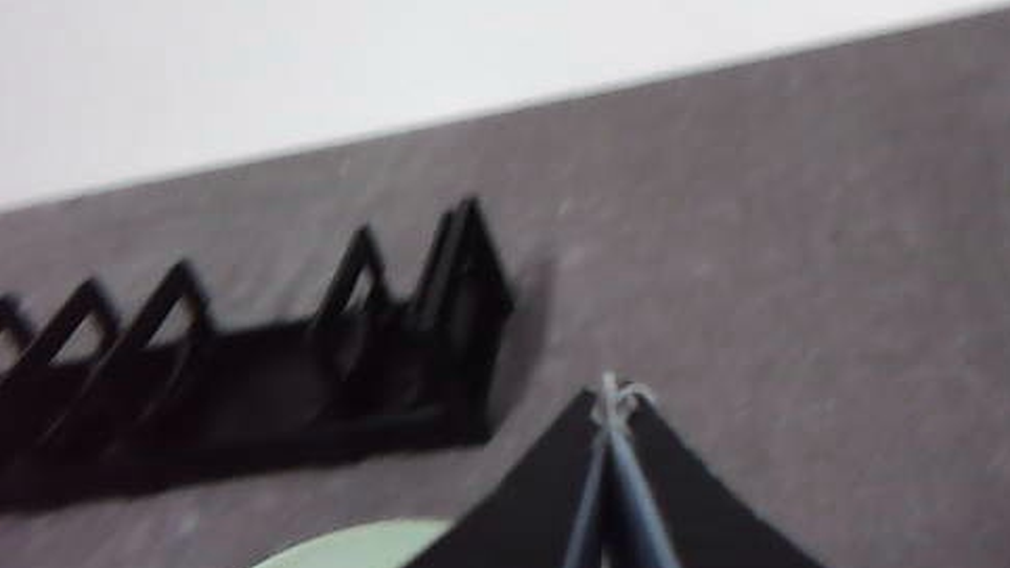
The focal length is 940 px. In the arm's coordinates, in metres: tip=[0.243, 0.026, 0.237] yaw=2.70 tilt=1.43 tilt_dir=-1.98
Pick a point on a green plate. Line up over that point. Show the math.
Green plate: pixel (340, 560)
Spot straight below the gripper: below the picture
Offset right in the picture ≈ -0.160 m
Offset up in the picture ≈ 0.171 m
Picture right, in the arm's axes = (cos(yaw), sin(yaw)) = (cos(2.70), sin(2.70)) = (-0.904, 0.427)
Picture up, in the arm's axes = (-sin(yaw), cos(yaw)) = (-0.427, -0.904)
Move = offset right × picture right + offset up × picture up = -0.160 × (-0.904, 0.427) + 0.171 × (-0.427, -0.904) = (0.072, -0.223) m
Goal = tip + move = (0.243, 0.026) + (0.072, -0.223) = (0.315, -0.197) m
Distance to move = √(0.072² + (-0.223)²) = 0.234 m
Lined up to begin with (within 0.02 m)? 0.234 ≥ 0.02, so no
